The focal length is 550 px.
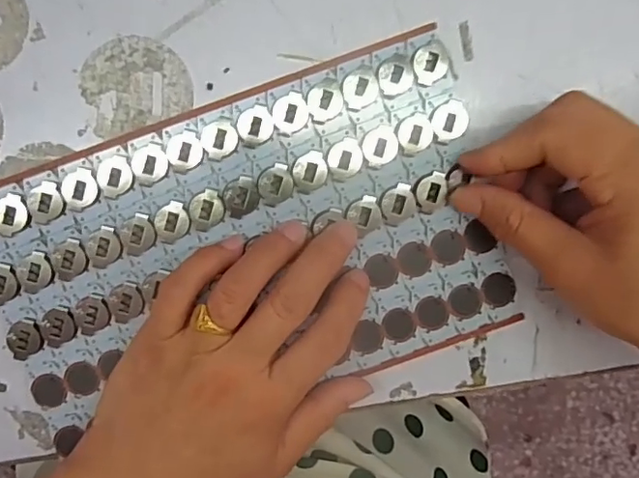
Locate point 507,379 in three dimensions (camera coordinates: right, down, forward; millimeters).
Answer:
(99, 75, 307)

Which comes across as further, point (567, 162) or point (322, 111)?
point (322, 111)

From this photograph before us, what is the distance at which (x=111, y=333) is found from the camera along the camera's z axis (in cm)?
26.9

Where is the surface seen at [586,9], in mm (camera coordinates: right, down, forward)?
(131, -115, 289)

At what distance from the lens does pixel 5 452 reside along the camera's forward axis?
0.269 metres

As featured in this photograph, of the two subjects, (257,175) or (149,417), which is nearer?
(149,417)

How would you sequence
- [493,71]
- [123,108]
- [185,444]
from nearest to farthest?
1. [185,444]
2. [123,108]
3. [493,71]

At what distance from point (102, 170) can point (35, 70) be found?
2.30 inches

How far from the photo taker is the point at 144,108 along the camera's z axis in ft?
0.849

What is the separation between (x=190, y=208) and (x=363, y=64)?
0.110m

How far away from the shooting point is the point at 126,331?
270 mm

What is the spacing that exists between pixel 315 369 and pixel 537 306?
130 millimetres

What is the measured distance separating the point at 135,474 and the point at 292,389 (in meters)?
0.078

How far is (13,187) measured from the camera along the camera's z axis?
0.824ft

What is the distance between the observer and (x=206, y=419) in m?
0.235

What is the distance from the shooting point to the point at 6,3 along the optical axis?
24.3 cm

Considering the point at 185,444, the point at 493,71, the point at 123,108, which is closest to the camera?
the point at 185,444

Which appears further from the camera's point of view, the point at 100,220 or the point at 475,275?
the point at 475,275

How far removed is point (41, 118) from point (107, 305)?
0.098 m

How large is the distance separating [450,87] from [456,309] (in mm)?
113

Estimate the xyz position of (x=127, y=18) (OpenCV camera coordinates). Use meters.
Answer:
(-0.093, -0.106, 0.254)

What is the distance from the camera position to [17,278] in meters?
0.254

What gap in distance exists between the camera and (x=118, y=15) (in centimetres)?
25.3
